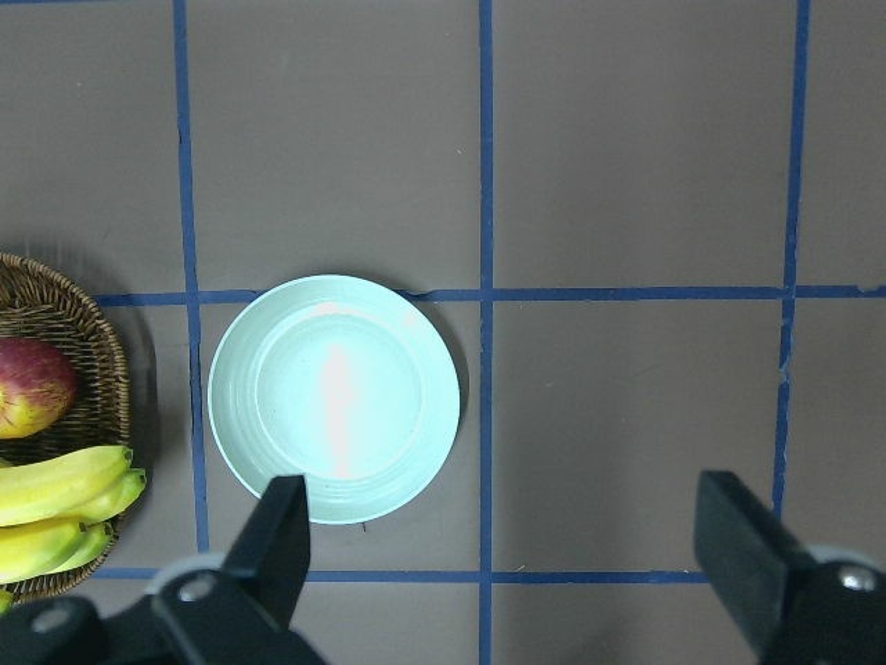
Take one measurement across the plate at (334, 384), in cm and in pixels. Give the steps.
Actual span ~ 19.8 cm
Opposite edges: (220, 345), (449, 451)
Apparent span = sqrt((449 - 220)**2 + (451 - 345)**2) = 252 px
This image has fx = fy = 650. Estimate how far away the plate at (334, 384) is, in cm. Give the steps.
Depth = focal length * actual span / apparent span = 650 * 19.8 / 252 = 51.1 cm
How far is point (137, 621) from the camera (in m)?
0.099
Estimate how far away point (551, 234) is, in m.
0.511
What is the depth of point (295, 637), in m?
0.081
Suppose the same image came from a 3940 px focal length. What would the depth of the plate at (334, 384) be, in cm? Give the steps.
Depth = focal length * actual span / apparent span = 3940 * 19.8 / 252 = 309.6 cm
